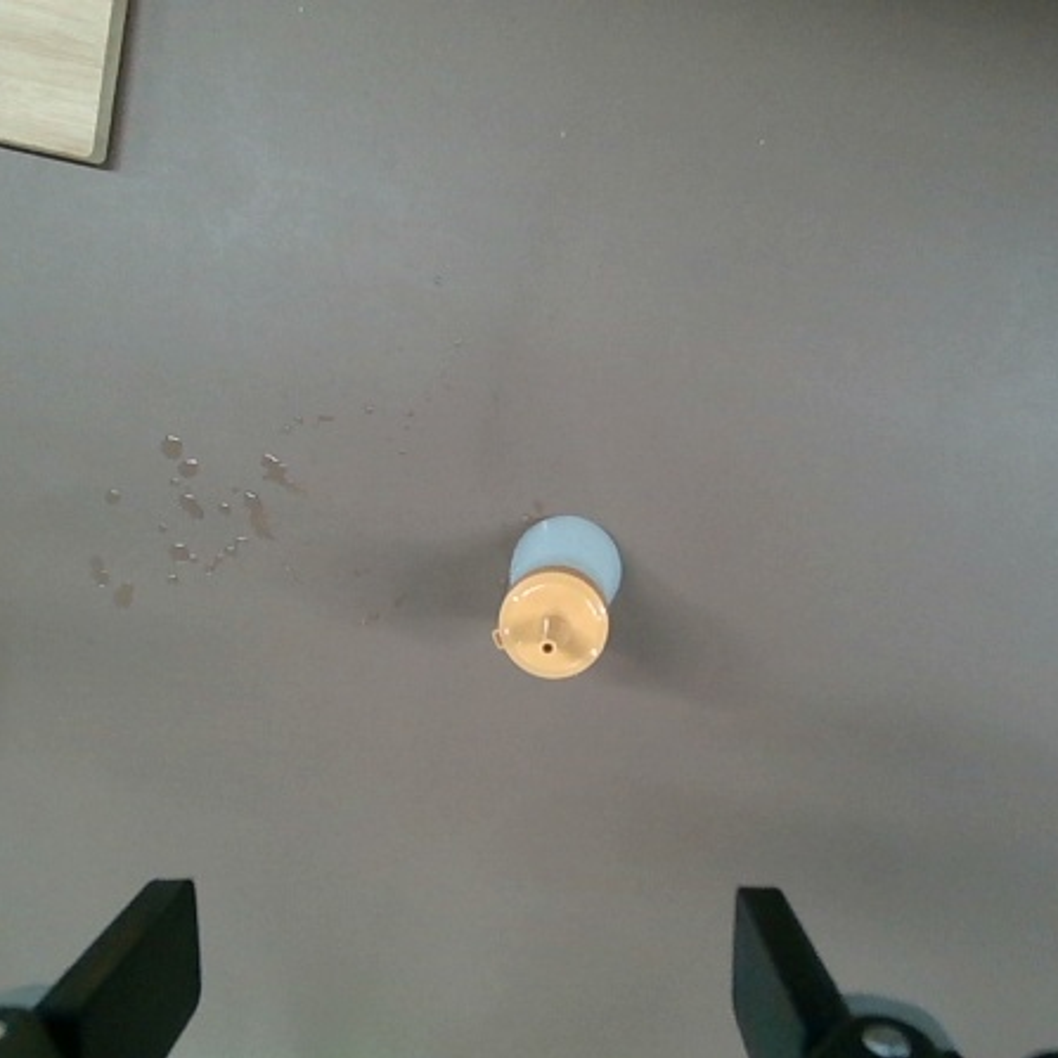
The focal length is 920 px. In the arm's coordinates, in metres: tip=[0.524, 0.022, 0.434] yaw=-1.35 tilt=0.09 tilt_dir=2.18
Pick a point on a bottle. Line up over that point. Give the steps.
Bottle: pixel (557, 602)
Where the gripper would land: (551, 611)
Error right in the picture ~ 0.002 m
Error up in the picture ~ 0.005 m
Picture right, in the arm's axes = (cos(yaw), sin(yaw)) = (cos(-1.35), sin(-1.35)) = (0.219, -0.976)
Picture up, in the arm's axes = (-sin(yaw), cos(yaw)) = (0.976, 0.219)
Move = error right * picture right + error up * picture up = 0.002 * (0.219, -0.976) + 0.005 * (0.976, 0.219) = (0.005, -0.001) m
New position = tip + move = (0.524, 0.022) + (0.005, -0.001) = (0.529, 0.021) m
Length of the move = sqrt(0.005**2 + (-0.001)**2) = 0.005 m
Lined up already (within 0.02 m)? 0.005 < 0.02, so yes
